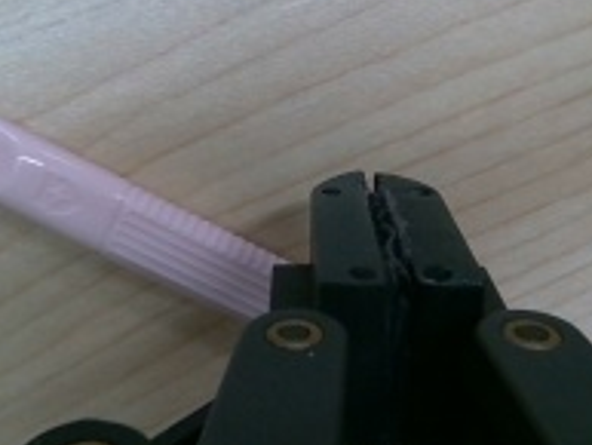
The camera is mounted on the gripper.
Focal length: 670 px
From the lens, the toothbrush at [38, 182] is about 109 mm away.
Of the pair pixel [388, 268] and pixel [262, 130], the one farther out is pixel [262, 130].
Ranking pixel [56, 191] and pixel [394, 265] by depth, the farther comes out as pixel [56, 191].
Pixel [56, 191] and the toothbrush at [38, 182] sit about 3 mm from each other.
Measured from the camera, pixel [369, 253] is 83 mm away.
The depth of pixel [268, 130] is 114 mm.
The camera depth at pixel [99, 369] is 114 mm.
